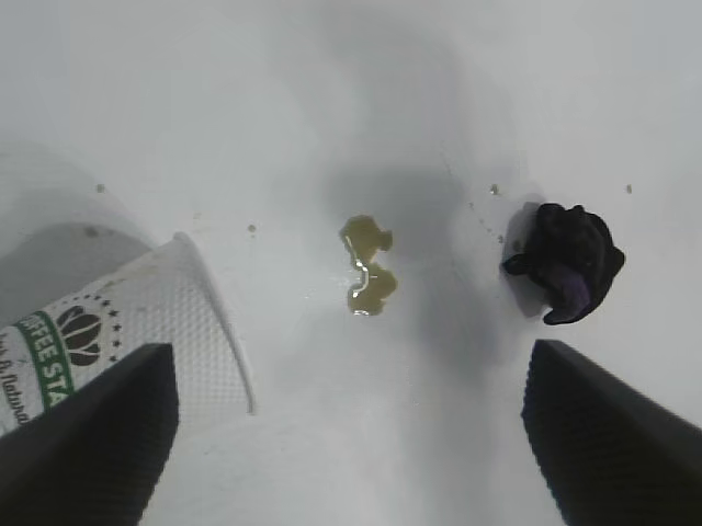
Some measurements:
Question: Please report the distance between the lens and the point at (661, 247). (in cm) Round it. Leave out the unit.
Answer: 51

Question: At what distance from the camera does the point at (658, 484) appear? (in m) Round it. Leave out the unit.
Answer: 0.08

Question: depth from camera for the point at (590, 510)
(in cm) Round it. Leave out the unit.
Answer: 10

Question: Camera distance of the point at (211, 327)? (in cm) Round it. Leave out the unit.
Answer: 20

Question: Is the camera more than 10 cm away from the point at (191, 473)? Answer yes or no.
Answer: yes

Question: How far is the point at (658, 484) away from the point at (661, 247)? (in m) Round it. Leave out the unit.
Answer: 0.49

